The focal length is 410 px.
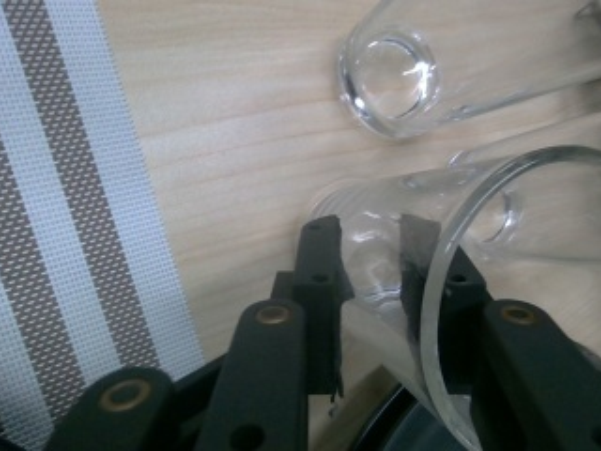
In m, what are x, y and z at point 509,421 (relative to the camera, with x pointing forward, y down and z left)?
(0.061, 0.031, -0.033)

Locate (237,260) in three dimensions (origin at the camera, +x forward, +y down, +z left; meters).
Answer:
(0.161, 0.014, 0.024)

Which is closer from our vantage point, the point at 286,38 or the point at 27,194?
the point at 27,194

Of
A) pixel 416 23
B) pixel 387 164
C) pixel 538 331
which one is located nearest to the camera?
pixel 538 331

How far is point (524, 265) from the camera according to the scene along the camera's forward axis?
0.23 meters

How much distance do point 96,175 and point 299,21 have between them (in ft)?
0.34

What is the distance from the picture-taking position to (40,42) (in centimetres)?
13.8

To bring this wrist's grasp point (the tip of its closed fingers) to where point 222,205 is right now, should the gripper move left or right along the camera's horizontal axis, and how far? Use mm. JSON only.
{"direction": "left", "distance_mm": 48}

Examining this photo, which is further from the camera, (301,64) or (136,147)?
(301,64)

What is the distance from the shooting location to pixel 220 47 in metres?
0.16

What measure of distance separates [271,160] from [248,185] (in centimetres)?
1.4

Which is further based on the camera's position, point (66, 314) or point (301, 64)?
point (301, 64)

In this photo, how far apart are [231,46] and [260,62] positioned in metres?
0.01

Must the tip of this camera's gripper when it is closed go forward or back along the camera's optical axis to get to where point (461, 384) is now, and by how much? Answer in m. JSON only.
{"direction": "back", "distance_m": 0.031}

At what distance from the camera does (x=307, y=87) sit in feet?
0.58

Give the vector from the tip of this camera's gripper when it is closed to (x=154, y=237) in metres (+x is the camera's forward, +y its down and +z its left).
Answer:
(0.037, -0.003, 0.070)

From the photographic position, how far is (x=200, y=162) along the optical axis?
0.516 ft

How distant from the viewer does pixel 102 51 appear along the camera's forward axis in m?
0.14

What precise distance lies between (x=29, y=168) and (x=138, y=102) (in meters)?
0.04

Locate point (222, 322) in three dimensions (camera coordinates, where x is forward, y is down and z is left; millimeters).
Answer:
(158, 37, 29)

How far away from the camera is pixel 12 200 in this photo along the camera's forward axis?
0.437 feet

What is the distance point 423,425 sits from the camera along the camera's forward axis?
0.16 metres

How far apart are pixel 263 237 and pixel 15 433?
10.0 centimetres

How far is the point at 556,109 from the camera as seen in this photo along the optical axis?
24.7 centimetres

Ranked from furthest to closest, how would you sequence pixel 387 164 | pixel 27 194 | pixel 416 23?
pixel 387 164 → pixel 416 23 → pixel 27 194

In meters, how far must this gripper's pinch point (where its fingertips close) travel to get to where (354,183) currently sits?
0.07

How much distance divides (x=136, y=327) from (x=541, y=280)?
223 millimetres
